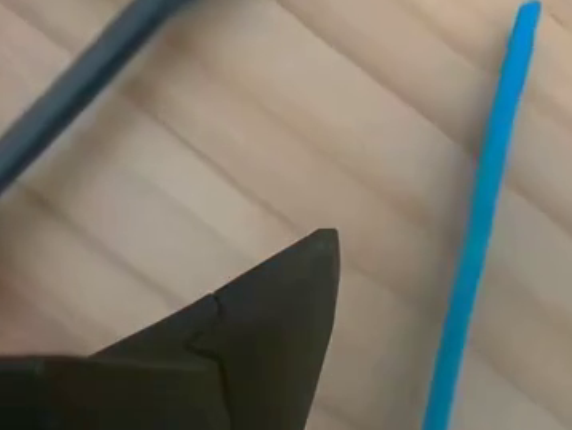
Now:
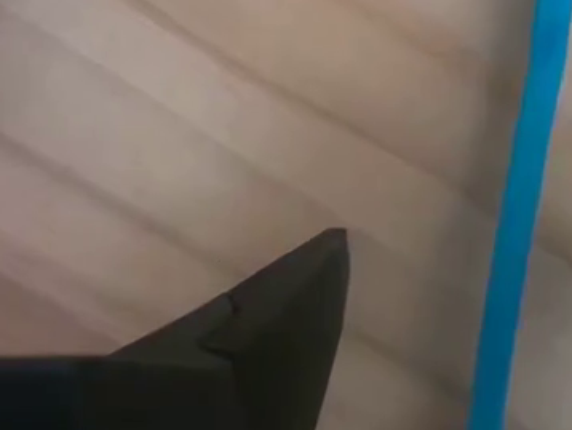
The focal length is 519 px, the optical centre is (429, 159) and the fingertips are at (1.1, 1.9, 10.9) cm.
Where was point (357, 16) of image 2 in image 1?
[353, 181]
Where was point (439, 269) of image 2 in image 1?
[395, 363]
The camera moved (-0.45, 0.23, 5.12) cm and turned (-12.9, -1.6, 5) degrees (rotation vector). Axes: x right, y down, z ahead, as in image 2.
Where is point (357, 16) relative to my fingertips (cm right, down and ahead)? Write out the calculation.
In image 1: (353, 181)
Lens distortion: small
Corrected for the turn = (353, 181) rotated by (12.9, 1.6, -5) degrees = (364, 69)
Disparity in y = 69 - 16 = 53 px
Pixels from centre = 69 - 159 = -90 px
Depth = (focal length * move down - pixels from centre * move ahead) / disparity = (519 * 0.23 - (-90) * 5.12) / 53 = (119.37 - (-460.8)) / 53 = 580.17 / 53 = 10.9 cm
Right of the camera = (x - centre x) * depth / focal length = (357 - 429) * 10.9 / 519 = -1.5 cm
Down from the camera = (y - centre y) * depth / focal length = (16 - 159) * 10.9 / 519 = -3.0 cm
From the fingertips = (right, down, depth) - fingertips = (-1.5, -3.0, 10.9) - (1.1, 1.9, 10.9) = (-2.6, -4.9, 0.0) cm
Would closing now pinch that exact spot? no
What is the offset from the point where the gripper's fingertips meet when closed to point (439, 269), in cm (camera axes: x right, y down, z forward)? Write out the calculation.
In image 1: (395, 363)
Lens distortion: small, but there's too little parallax to triangulate reliably
Depth by eye ≈ 11.3 cm
Right of the camera = (x - centre x) * depth / focal length = (439 - 429) * 11.3 / 519 = 0.2 cm
Down from the camera = (y - centre y) * depth / focal length = (269 - 159) * 11.3 / 519 = 2.4 cm
From the fingertips = (right, down, depth) - fingertips = (0.2, 2.4, 11.3) - (1.1, 1.9, 10.9) = (-0.9, 0.5, 0.4) cm
Would closing now pinch that exact spot? yes
